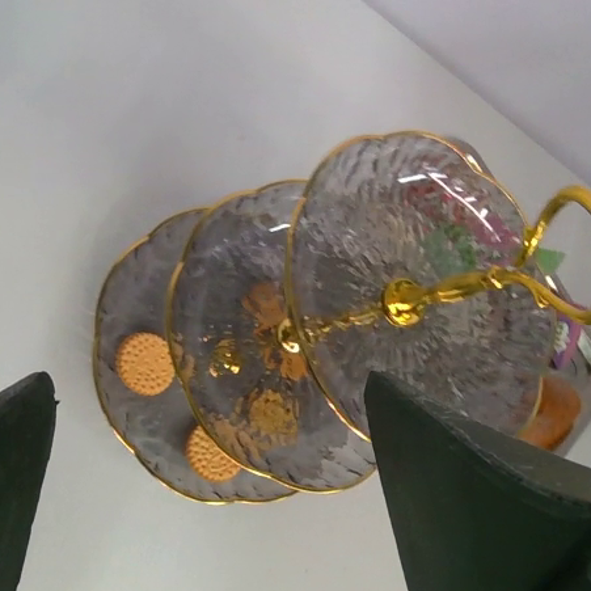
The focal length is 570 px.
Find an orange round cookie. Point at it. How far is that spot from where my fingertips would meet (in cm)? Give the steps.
Where the fingertips would meet: pixel (210, 383), depth ≈ 14.9 cm
Orange round cookie: pixel (146, 372), depth ≈ 43.8 cm
Forward = object depth - fingertip depth = 43.8 - 14.9 = 28.9 cm
Right of the fingertips ≈ -5.3 cm
Down from the fingertips ≈ 2.6 cm
Straight-line distance = √(forward² + right² + down²) = √(28.9² + (-5.3)² + 2.6²) = 29.5 cm
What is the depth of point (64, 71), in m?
0.474
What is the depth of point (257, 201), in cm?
33.8
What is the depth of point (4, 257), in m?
0.426
